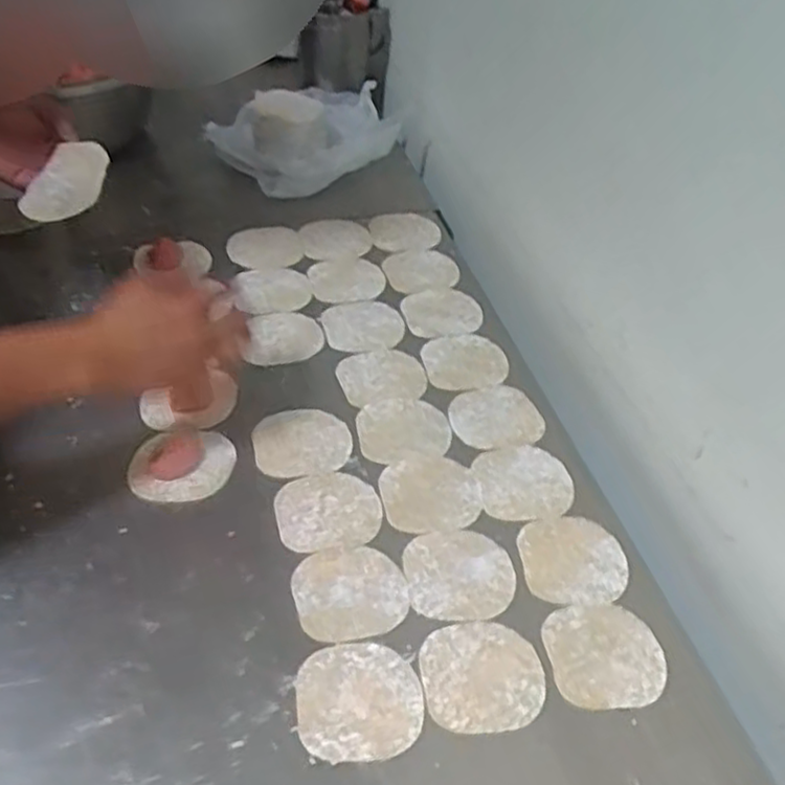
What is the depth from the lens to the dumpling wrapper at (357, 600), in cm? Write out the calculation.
Opposite edges: (292, 595), (409, 595)
True size across the line of sight: about 8.9 cm
Size in the image = 409 - 292 = 117 px
Focal length: about 770 px
Depth = focal length * true size / size in the image = 770 * 8.9 / 117 = 58.6 cm
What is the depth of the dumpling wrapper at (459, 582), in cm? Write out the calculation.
Opposite edges: (404, 574), (516, 574)
True size across the line of sight: about 8.8 cm
Size in the image = 516 - 404 = 112 px
Depth = focal length * true size / size in the image = 770 * 8.8 / 112 = 60.5 cm
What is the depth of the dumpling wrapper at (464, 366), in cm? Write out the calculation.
Opposite edges: (424, 368), (506, 356)
True size across the line of sight: about 8.4 cm
Size in the image = sqrt((506 - 424)^2 + (368 - 356)^2) = 83 px
Depth = focal length * true size / size in the image = 770 * 8.4 / 83 = 77.9 cm
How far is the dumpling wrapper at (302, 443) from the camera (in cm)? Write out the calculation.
Opposite edges: (252, 443), (353, 443)
True size across the line of sight: about 9.1 cm
Size in the image = 353 - 252 = 101 px
Depth = focal length * true size / size in the image = 770 * 9.1 / 101 = 69.4 cm
